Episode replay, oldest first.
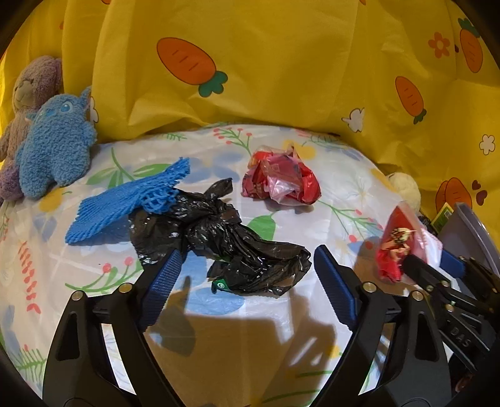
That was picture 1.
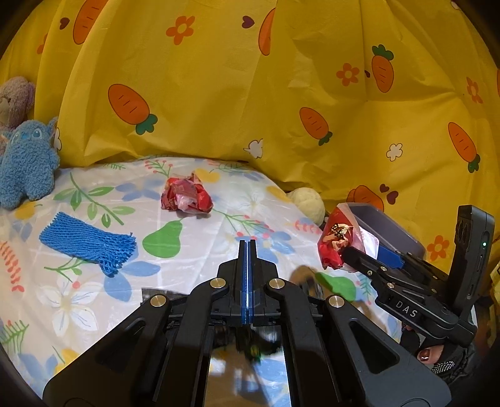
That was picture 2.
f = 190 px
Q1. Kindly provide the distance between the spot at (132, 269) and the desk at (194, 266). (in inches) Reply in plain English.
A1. Between the spot at (132, 269) and the desk at (194, 266), the distance is 3.4 inches.

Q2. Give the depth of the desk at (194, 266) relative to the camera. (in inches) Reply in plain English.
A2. The z-distance from the camera to the desk at (194, 266) is 9.5 inches.

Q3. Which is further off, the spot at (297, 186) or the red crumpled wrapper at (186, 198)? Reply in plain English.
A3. When the spot at (297, 186) and the red crumpled wrapper at (186, 198) are compared by camera distance, the farther is the spot at (297, 186).

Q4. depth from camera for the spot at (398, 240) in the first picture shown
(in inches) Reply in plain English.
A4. The range from the camera to the spot at (398, 240) in the first picture shown is 4.5 inches.

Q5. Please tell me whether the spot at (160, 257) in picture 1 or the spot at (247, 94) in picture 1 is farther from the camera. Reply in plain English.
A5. Of the spot at (160, 257) in picture 1 and the spot at (247, 94) in picture 1, the one farther from the camera is the spot at (247, 94) in picture 1.

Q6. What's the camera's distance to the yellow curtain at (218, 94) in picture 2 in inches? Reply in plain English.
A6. The yellow curtain at (218, 94) in picture 2 appears at a camera distance of 14.5 inches.

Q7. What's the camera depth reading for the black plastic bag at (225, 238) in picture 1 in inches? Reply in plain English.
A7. The black plastic bag at (225, 238) in picture 1 appears at a camera distance of 6.1 inches.

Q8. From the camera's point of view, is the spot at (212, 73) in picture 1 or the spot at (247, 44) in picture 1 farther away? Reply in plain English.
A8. Of the spot at (247, 44) in picture 1 and the spot at (212, 73) in picture 1, the one sitting further away is the spot at (212, 73) in picture 1.

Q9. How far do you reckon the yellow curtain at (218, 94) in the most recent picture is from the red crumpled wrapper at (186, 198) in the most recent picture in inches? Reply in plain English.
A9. The Euclidean distance from the yellow curtain at (218, 94) in the most recent picture to the red crumpled wrapper at (186, 198) in the most recent picture measures 9.4 inches.

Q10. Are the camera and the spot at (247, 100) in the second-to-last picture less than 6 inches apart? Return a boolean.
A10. False

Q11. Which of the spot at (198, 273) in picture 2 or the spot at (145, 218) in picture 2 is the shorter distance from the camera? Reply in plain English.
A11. Between the spot at (198, 273) in picture 2 and the spot at (145, 218) in picture 2, the one closer to the camera is the spot at (198, 273) in picture 2.

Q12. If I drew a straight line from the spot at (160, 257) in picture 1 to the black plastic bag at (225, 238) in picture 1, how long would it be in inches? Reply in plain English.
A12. The actual distance between the spot at (160, 257) in picture 1 and the black plastic bag at (225, 238) in picture 1 is close to 2.4 inches.

